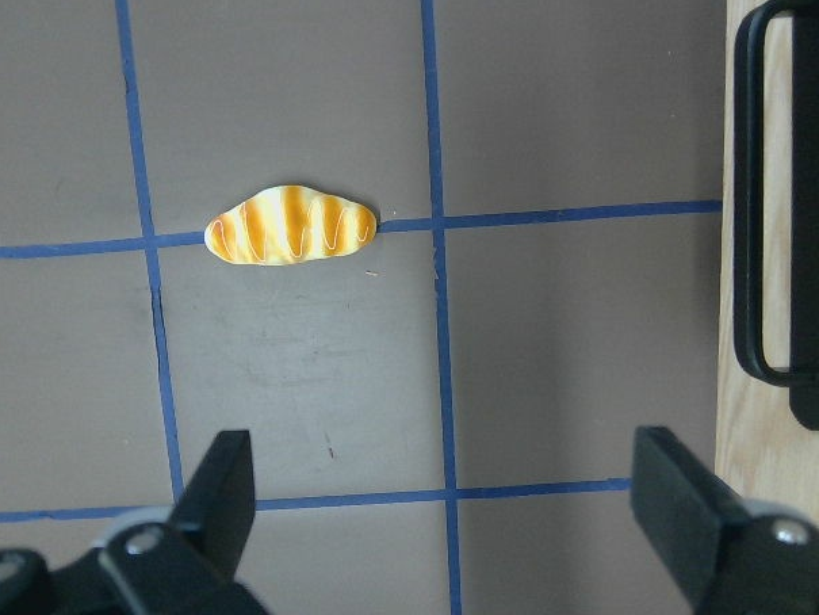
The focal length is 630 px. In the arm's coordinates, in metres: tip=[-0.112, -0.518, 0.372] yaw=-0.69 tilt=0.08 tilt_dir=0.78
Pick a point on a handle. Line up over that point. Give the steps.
Handle: at (747, 222)
Going straight down, the gripper lands at: (417, 279)
Gap right in the image ~ 0.162 m
Gap up in the image ~ 0.049 m
Image right, in the arm's axes = (cos(yaw), sin(yaw)) = (cos(-0.69), sin(-0.69)) = (0.771, -0.637)
Image up, in the arm's axes = (-sin(yaw), cos(yaw)) = (0.637, 0.771)
Move = gap right * image right + gap up * image up = 0.162 * (0.771, -0.637) + 0.049 * (0.637, 0.771) = (0.156, -0.065) m
Target = tip + move = (-0.112, -0.518) + (0.156, -0.065) = (0.044, -0.583) m
Distance to move = sqrt(0.156**2 + (-0.065)**2) = 0.169 m
Lined up before moving (within 0.02 m)? 0.169 >= 0.02, so no
